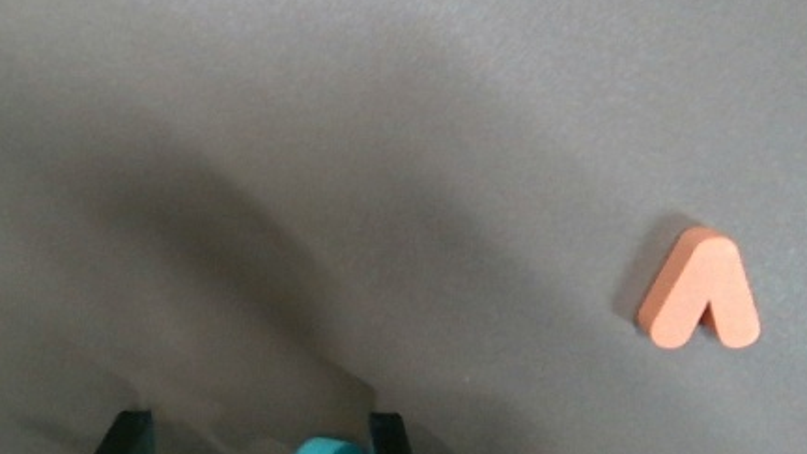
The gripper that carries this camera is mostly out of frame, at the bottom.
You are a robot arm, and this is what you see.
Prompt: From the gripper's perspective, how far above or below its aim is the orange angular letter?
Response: 0.043 m up in the tool frame.

